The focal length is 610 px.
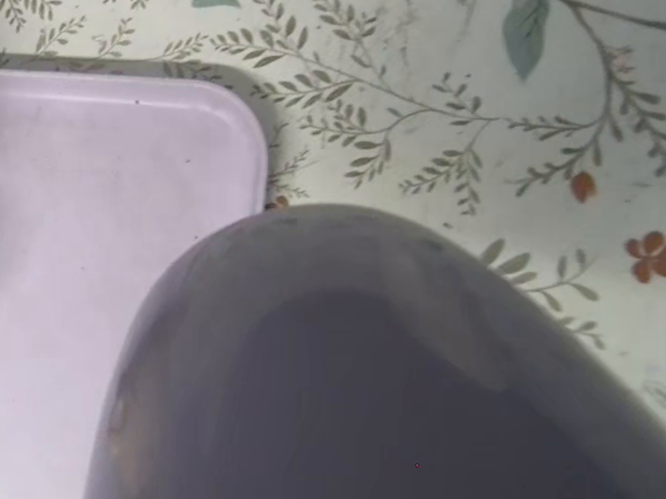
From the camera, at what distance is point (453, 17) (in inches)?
11.03

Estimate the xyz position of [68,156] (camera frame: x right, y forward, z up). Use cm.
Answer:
(-11.9, 26.1, 4.1)

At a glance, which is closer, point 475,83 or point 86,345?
point 86,345

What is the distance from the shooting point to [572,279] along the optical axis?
27.5cm

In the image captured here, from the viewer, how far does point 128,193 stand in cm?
26.2

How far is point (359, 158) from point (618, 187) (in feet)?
0.291

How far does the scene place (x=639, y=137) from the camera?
0.921 ft

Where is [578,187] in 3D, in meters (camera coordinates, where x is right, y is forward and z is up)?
(0.083, 0.278, 0.023)

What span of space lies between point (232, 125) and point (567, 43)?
5.05 inches

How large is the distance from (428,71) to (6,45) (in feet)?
0.629

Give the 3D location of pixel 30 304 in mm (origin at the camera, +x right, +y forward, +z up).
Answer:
(-135, 255, -25)

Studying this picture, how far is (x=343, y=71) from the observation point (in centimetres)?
27.5

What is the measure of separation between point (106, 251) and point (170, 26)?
10.2 cm

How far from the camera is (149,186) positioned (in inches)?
10.35

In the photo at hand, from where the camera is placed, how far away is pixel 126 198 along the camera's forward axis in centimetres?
26.2

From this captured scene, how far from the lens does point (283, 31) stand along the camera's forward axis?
0.903 ft

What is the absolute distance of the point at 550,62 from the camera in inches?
11.06

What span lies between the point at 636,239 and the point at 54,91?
0.235m

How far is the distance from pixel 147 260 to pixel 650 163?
0.189 metres

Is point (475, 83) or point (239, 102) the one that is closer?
point (239, 102)
